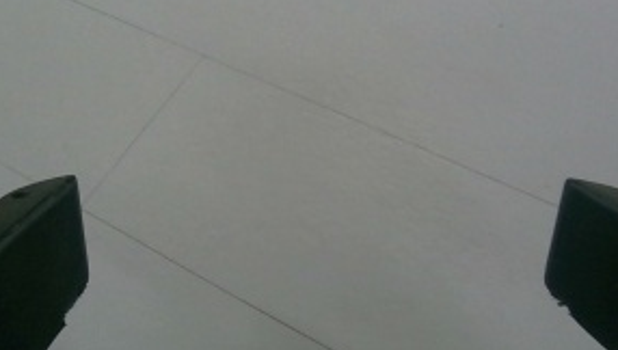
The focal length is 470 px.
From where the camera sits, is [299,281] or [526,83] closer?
[299,281]

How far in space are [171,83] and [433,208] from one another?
0.13m

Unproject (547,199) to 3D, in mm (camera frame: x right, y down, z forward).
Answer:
(97, 10, 200)

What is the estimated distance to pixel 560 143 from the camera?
21.3cm

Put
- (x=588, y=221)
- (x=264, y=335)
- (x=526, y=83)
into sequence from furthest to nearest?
1. (x=526, y=83)
2. (x=264, y=335)
3. (x=588, y=221)

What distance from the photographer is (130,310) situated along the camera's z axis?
0.17 meters

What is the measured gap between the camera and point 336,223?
0.620 ft

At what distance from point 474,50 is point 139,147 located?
0.545 feet

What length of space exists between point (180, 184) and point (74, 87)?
7.5 centimetres

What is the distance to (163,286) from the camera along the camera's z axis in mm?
172

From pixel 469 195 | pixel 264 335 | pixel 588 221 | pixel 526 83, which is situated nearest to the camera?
pixel 588 221

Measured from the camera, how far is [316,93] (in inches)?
8.56

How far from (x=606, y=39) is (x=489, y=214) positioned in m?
0.12

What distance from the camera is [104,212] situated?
0.18 m

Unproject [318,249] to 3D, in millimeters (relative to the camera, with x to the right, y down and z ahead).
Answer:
(3, 29, 183)

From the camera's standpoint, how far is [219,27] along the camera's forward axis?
0.23 m

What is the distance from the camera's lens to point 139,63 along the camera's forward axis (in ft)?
0.72

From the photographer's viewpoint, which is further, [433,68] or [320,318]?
[433,68]

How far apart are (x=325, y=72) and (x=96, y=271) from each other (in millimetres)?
133

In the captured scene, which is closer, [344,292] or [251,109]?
[344,292]

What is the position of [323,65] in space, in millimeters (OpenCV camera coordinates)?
(6, -52, 226)

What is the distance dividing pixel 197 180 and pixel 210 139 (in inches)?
0.81

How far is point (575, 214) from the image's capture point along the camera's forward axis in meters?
0.09
